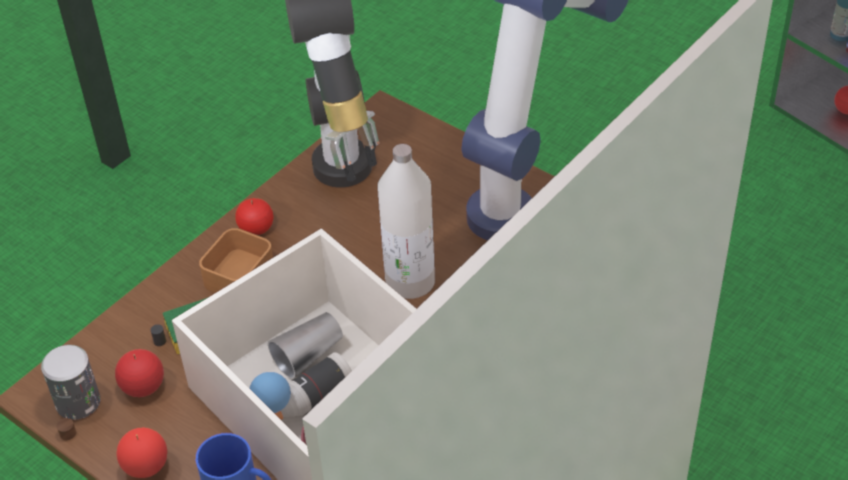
Estimate the camera's range to the bottle at 315,385. Tell me briefly. Answer: Roughly 7.3 ft from the viewpoint.
From where this photo was taken, how far away is the can at 71,382? Tell me briefly. Answer: Approximately 7.2 ft.
From this vantage point, how far off is pixel 349,324? Answer in a sentence. Answer: That's 7.8 ft.
